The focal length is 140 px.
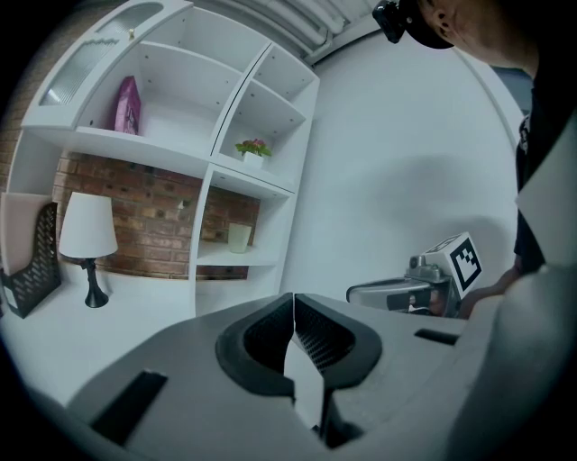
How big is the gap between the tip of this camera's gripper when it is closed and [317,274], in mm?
498

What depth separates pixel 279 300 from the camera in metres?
0.097

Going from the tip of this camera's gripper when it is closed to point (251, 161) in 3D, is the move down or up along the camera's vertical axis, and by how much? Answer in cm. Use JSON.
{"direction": "up", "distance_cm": 27.7}

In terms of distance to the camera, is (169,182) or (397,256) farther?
(169,182)

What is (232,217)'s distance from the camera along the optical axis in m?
0.639

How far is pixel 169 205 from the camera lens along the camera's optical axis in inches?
17.71

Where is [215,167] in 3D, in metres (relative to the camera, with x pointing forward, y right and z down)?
(0.300, -0.186, -0.153)

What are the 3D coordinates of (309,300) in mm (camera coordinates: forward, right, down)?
(95, 15, 54)

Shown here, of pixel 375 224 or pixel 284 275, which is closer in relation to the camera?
pixel 375 224

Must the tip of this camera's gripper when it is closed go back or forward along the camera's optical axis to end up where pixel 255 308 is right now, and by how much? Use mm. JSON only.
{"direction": "back", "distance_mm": 28}

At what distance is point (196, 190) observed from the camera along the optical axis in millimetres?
513

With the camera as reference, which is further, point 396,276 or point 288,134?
point 288,134

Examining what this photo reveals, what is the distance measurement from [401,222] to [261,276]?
53.8 cm

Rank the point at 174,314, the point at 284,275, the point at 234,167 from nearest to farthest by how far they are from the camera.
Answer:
the point at 234,167 < the point at 174,314 < the point at 284,275

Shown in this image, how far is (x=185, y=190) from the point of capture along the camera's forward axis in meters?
0.483

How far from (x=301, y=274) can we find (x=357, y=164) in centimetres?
55.5

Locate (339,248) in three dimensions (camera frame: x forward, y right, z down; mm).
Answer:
(514, 194, 79)

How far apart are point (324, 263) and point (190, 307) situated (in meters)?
0.498

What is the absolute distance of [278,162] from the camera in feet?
1.867

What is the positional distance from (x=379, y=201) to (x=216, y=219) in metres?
0.677

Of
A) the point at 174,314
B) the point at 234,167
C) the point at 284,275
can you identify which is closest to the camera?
the point at 234,167

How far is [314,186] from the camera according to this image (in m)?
0.663

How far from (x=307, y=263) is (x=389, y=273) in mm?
351

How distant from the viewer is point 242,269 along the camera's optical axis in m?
0.685

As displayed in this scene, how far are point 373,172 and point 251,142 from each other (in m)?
0.455

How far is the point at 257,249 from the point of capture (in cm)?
56.7

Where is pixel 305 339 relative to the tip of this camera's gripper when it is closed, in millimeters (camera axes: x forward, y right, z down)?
(-21, 4, 34)
